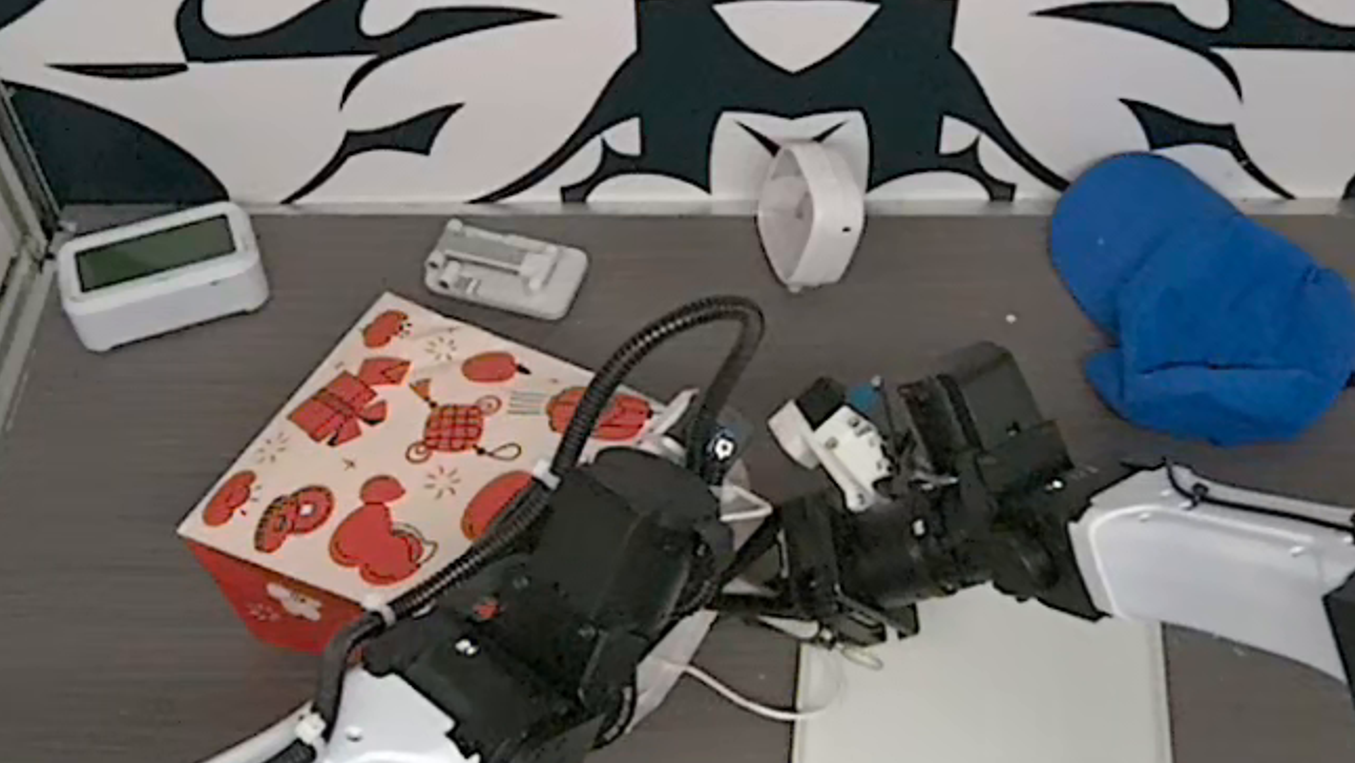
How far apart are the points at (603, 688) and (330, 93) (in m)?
0.67
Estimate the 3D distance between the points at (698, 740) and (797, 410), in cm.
20.2
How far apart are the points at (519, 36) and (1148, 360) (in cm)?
49.8
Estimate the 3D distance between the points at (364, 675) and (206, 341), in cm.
61.4
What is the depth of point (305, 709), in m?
0.57
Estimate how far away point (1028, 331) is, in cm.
116.0
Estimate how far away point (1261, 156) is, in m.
1.25
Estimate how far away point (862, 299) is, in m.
1.17
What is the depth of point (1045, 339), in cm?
114.5
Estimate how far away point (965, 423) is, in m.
0.81
